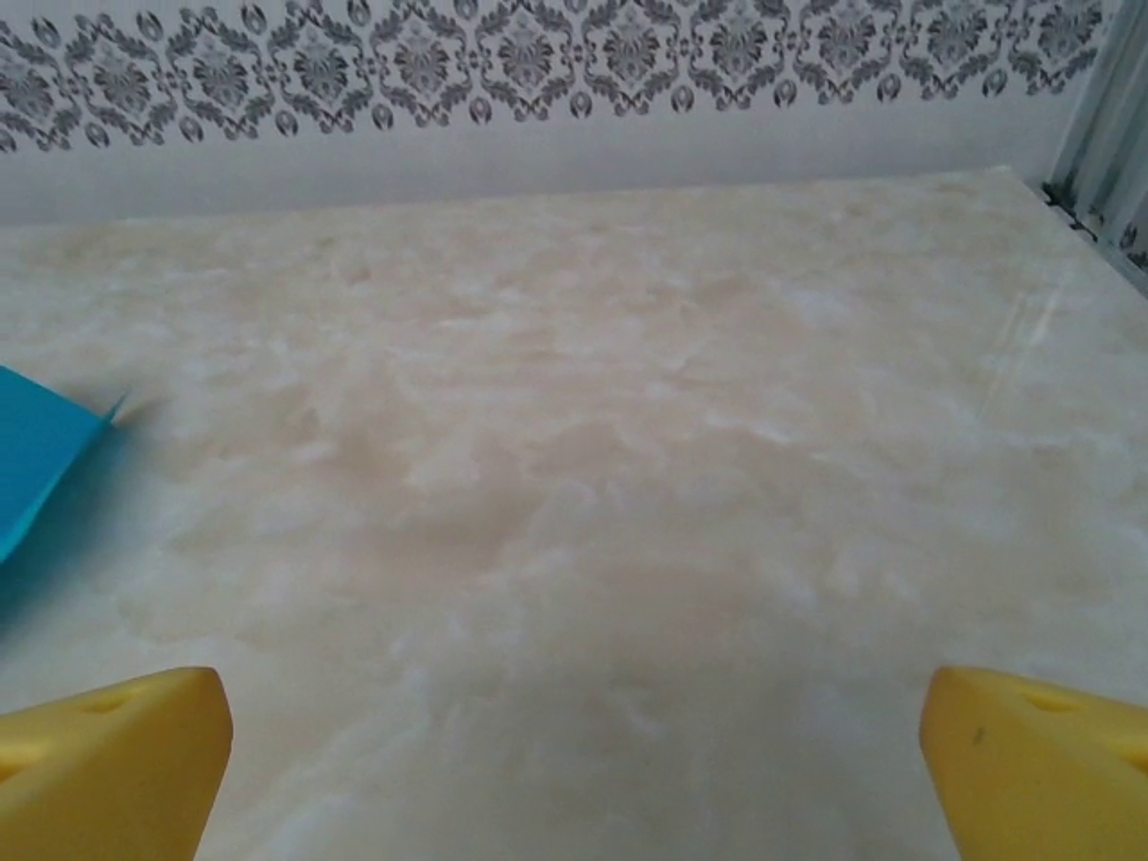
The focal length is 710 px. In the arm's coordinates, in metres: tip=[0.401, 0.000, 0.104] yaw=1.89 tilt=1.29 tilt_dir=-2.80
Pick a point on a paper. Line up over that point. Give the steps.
Paper: at (45, 429)
Going straight down, the gripper lands: below the picture
Gap right in the picture: about -0.203 m
Gap up in the picture: about 0.150 m
Picture right, in the arm's axes = (cos(yaw), sin(yaw)) = (cos(1.89), sin(1.89)) = (-0.314, 0.949)
Picture up, in the arm's axes = (-sin(yaw), cos(yaw)) = (-0.949, -0.314)
Move = gap right * picture right + gap up * picture up = -0.203 * (-0.314, 0.949) + 0.150 * (-0.949, -0.314) = (-0.079, -0.240) m
Target = tip + move = (0.401, 0.000) + (-0.079, -0.240) = (0.322, -0.240) m
Distance to move = sqrt((-0.079)^2 + (-0.240)^2) = 0.253 m
Already lined up (within 0.02 m)? 0.253 >= 0.02, so no
